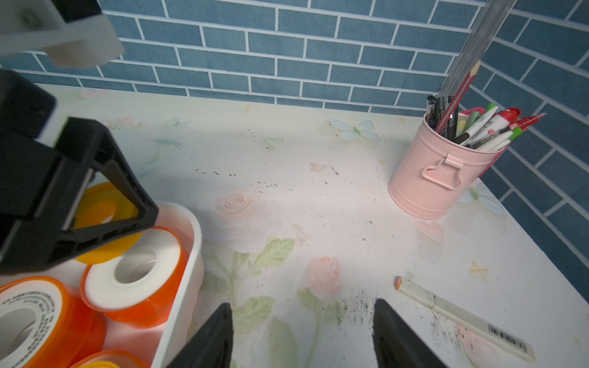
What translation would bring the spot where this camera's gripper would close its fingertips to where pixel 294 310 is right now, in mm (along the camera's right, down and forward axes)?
(-4, 64, 118)

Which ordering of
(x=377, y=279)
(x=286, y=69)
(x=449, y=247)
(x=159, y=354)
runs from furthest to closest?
(x=286, y=69) → (x=449, y=247) → (x=377, y=279) → (x=159, y=354)

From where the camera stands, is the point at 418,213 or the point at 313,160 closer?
the point at 418,213

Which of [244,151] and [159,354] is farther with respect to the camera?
[244,151]

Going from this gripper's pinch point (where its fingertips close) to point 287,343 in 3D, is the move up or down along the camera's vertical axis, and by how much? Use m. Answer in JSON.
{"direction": "down", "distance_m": 0.083}

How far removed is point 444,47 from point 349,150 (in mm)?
330

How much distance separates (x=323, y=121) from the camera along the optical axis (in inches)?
18.97

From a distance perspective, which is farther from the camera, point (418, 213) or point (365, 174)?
point (365, 174)

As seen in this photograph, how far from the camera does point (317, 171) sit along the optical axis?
363 mm

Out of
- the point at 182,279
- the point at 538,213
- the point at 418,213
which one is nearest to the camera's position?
the point at 182,279

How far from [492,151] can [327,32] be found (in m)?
0.378

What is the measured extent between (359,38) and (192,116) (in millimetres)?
395

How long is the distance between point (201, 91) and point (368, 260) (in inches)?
20.61

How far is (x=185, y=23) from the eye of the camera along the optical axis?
0.426 meters

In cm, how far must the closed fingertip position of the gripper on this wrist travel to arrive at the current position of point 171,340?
10.2

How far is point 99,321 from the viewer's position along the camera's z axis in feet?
0.575

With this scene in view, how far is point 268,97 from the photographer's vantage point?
53.4 centimetres

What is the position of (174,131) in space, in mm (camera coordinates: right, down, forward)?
(-238, -108, 400)

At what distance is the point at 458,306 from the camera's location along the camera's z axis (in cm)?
23.3

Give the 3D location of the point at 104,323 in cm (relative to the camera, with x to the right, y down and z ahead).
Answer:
(-17.1, 10.9, 18.3)

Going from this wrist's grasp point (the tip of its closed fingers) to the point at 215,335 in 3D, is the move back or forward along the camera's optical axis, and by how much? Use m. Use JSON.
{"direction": "back", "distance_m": 0.019}

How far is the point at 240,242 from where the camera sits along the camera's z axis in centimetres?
25.8

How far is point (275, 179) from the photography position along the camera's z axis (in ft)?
1.110

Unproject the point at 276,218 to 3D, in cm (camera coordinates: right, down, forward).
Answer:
(-2.8, 3.5, 28.8)

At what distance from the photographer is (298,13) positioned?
41.9cm

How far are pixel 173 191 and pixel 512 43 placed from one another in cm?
66.5

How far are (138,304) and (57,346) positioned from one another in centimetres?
4.7
